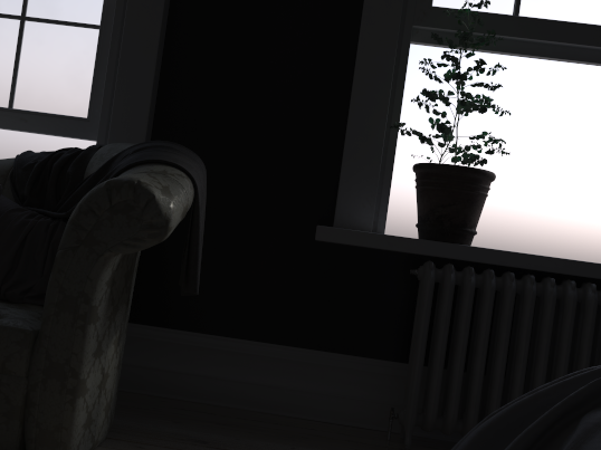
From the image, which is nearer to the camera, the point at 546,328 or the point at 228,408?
the point at 546,328

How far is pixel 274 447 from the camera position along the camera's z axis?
393 centimetres

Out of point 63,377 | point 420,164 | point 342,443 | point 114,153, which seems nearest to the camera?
point 63,377

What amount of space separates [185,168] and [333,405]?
5.62 feet

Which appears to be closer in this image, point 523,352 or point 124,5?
point 523,352

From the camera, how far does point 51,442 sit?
3.08m

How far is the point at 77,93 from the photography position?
15.7 feet

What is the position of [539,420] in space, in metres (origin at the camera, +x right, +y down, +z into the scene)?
(0.47, 0.39, 2.00)

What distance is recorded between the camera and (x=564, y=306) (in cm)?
438

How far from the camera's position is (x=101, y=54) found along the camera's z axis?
475 cm

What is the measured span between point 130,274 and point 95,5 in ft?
5.96

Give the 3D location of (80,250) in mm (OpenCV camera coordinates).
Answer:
(-695, 82, 3096)

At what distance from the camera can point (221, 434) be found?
158 inches

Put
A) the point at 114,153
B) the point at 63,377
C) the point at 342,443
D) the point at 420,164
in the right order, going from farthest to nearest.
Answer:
the point at 420,164 > the point at 342,443 > the point at 114,153 > the point at 63,377

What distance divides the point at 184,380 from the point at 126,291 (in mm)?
1292

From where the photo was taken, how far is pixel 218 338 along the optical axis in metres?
4.75

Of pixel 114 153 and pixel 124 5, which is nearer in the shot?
pixel 114 153

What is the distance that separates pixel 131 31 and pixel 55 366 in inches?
82.3

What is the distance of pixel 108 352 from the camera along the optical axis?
3383mm

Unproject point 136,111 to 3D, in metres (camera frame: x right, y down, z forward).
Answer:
(-0.78, -0.54, 4.65)

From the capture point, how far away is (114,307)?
3.36 meters

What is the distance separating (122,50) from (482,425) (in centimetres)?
307

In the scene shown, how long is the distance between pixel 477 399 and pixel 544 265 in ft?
2.17
